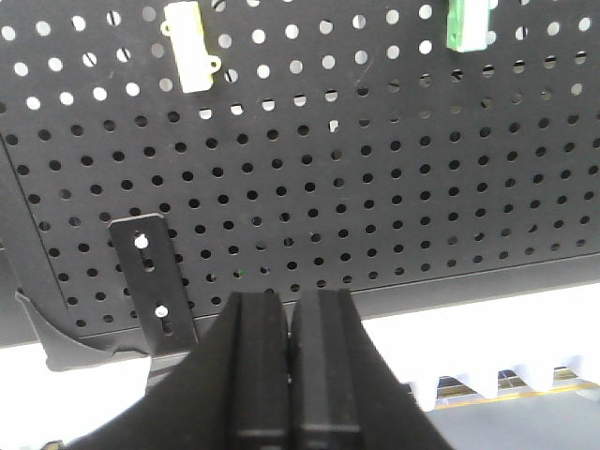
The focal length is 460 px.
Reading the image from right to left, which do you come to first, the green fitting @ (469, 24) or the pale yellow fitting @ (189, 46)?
the green fitting
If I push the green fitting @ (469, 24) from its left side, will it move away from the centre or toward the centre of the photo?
away from the centre
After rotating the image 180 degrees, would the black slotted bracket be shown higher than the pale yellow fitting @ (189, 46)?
yes
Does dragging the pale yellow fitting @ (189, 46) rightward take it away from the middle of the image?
no
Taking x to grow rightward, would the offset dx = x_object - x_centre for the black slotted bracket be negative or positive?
negative
